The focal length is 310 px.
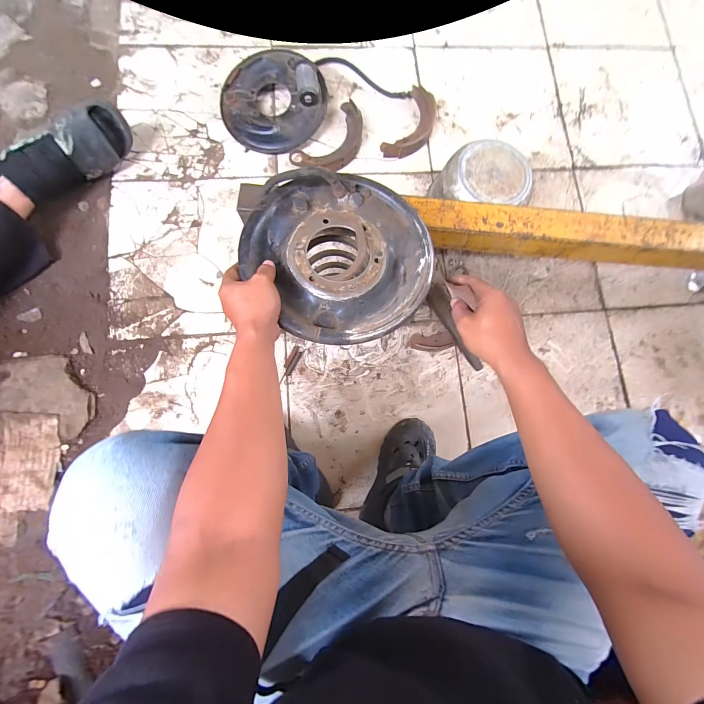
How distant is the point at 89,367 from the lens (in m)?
0.694

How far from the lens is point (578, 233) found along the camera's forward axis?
636mm

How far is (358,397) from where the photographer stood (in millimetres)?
718

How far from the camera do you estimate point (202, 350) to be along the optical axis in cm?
71.5

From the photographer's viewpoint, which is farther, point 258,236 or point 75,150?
point 75,150

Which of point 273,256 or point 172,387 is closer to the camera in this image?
point 273,256

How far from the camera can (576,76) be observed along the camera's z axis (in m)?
0.886

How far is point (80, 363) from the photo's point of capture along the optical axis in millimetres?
691

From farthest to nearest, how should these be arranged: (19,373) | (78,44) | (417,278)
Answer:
(78,44) → (19,373) → (417,278)

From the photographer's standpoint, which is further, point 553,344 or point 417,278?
point 553,344

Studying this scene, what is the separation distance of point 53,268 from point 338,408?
731 mm

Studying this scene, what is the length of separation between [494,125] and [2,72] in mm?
1257

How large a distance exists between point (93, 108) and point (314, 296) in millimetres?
690

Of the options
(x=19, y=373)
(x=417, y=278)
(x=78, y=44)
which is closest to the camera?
(x=417, y=278)

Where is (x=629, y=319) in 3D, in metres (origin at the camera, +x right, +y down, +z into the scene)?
(0.709, -0.082, 0.800)

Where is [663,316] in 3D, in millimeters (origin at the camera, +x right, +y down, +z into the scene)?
(804, -91, 808)

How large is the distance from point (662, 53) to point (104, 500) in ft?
5.332

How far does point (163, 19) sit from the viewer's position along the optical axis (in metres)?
0.827

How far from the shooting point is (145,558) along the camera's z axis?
243 mm

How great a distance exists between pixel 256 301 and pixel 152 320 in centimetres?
49.9

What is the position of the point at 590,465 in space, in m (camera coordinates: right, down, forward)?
(0.209, 0.099, 0.274)

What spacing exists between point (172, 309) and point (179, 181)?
328mm

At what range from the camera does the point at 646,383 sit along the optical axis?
30.09 inches
